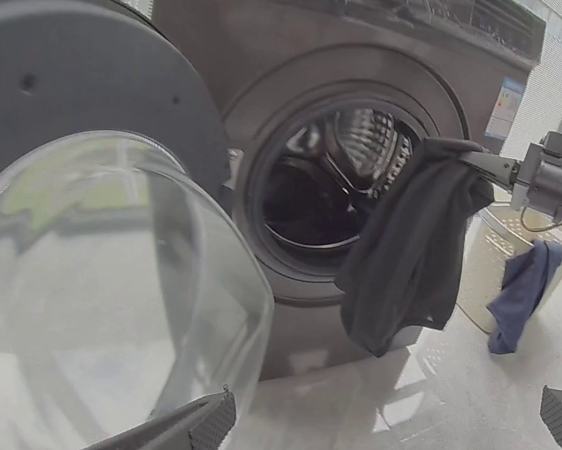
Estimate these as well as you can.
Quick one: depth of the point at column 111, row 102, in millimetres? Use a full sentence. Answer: The point at column 111, row 102 lies at roughly 195 millimetres from the camera.
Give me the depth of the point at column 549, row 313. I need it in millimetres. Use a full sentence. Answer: The photo places the point at column 549, row 313 at a depth of 924 millimetres.
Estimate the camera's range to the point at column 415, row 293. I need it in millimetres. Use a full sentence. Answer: Seen from the camera, the point at column 415, row 293 lies at a depth of 415 millimetres.
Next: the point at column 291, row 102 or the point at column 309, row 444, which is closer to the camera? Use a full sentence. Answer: Between the point at column 291, row 102 and the point at column 309, row 444, the one closer to the camera is the point at column 291, row 102.
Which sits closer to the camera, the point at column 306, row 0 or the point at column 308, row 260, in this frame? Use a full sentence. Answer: Weighing the point at column 306, row 0 against the point at column 308, row 260 for camera distance, the nearer is the point at column 306, row 0.
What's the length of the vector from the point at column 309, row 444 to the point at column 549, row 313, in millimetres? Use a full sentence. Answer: Measured point to point, the point at column 309, row 444 and the point at column 549, row 313 are 1025 millimetres apart.
